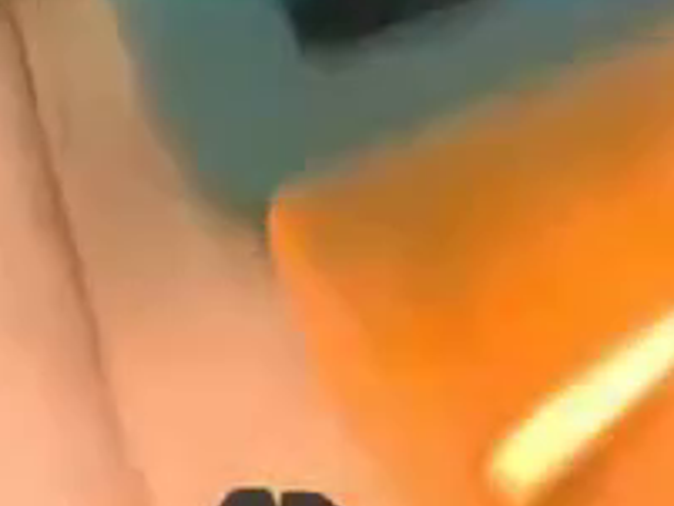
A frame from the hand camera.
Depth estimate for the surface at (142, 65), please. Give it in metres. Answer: 0.407 m
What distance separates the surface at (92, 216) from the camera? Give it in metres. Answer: 0.458 m
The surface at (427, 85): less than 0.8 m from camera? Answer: yes
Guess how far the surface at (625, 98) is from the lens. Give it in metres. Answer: 0.428 m
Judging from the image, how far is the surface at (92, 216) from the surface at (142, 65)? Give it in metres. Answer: 0.081 m
